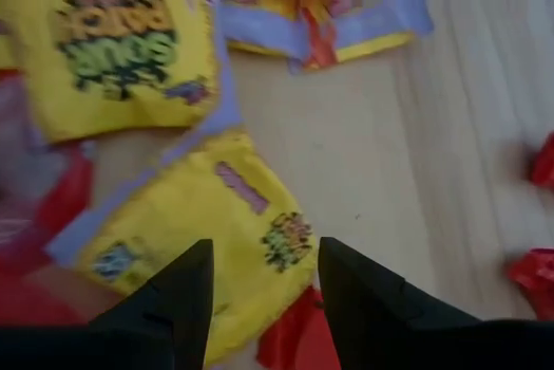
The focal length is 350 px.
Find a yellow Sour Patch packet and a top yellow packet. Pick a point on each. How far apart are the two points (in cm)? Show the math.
Yellow Sour Patch packet: pixel (216, 197), depth ≈ 12.6 cm
Top yellow packet: pixel (118, 54), depth ≈ 11.4 cm
Difference across the image ≈ 5.7 cm
Depth difference = 12.6 − 11.4 = 1.2 cm
Distance = √(difference across the image² + depth difference²) = √(5.7² + 1.2²) = 5.8 cm
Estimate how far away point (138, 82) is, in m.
0.12
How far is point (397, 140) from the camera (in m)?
0.17
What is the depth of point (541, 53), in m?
0.21
